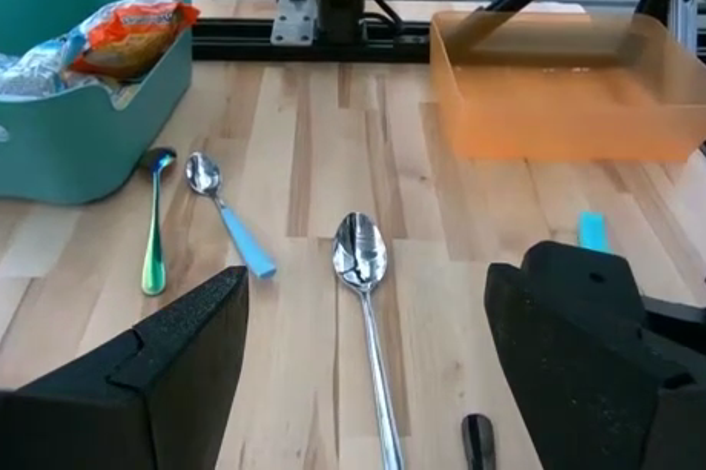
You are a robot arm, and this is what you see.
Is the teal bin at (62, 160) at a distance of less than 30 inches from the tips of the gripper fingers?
yes
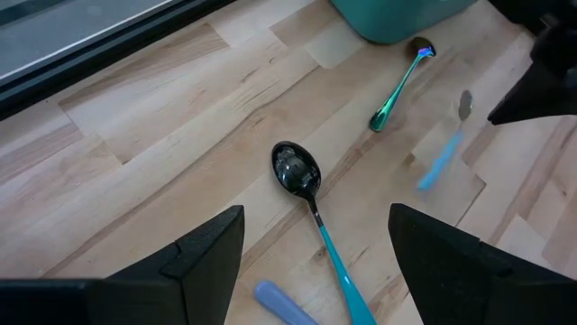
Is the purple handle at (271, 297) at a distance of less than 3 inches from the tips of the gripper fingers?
no
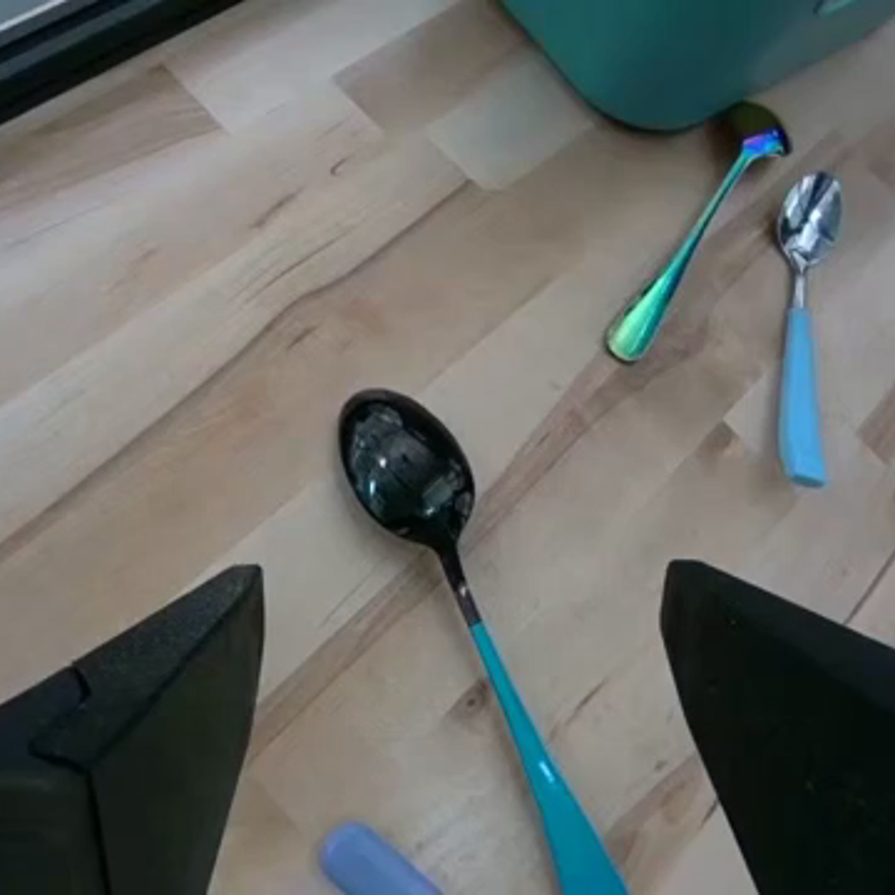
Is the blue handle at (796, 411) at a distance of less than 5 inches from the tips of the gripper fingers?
no
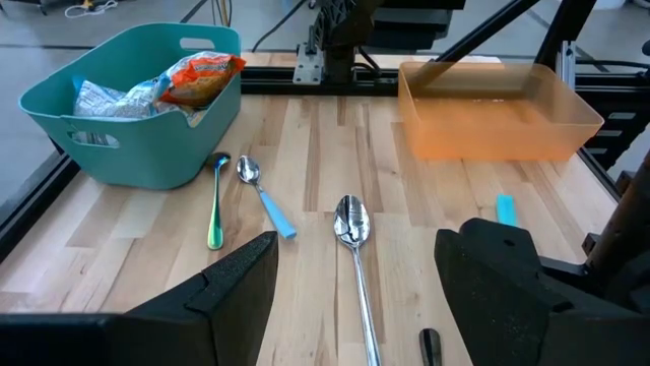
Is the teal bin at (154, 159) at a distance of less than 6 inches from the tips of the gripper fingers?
no
